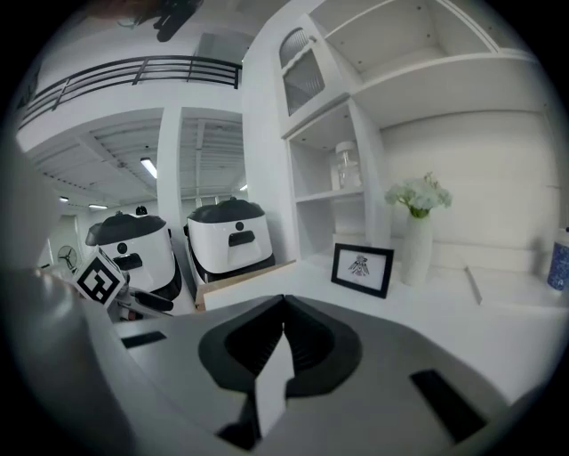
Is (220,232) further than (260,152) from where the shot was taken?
No

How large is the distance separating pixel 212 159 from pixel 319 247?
3.555 m

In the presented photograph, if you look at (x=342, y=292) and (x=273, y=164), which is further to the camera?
(x=273, y=164)

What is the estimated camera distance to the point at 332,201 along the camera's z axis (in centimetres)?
63.1

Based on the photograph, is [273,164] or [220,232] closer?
[220,232]

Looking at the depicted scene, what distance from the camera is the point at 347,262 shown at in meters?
0.330

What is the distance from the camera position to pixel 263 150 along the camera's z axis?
1.123m

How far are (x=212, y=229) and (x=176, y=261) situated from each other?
1.219 ft

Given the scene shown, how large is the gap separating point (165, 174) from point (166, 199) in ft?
0.848

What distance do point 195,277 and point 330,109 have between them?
1.135 m

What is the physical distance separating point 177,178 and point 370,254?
5.425 ft

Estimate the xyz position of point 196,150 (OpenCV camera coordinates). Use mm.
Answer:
(-1811, -1581, 2187)

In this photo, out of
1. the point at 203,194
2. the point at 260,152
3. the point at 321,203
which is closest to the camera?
the point at 321,203

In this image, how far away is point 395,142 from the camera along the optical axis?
0.359 metres

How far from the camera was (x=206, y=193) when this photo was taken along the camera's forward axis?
4.271 m

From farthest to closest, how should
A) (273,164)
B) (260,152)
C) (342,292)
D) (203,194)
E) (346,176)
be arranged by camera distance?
(203,194), (260,152), (273,164), (346,176), (342,292)

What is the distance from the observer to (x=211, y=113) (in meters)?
1.278

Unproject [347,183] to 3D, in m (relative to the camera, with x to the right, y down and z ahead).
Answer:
(0.175, -0.131, 0.357)

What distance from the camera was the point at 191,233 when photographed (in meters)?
0.740

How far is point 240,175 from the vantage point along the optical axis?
416.3cm

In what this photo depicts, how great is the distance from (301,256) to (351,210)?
0.992ft

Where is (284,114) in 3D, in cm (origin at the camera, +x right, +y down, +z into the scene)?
(-0.6, -44.4, 43.1)

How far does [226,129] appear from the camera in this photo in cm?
194.8
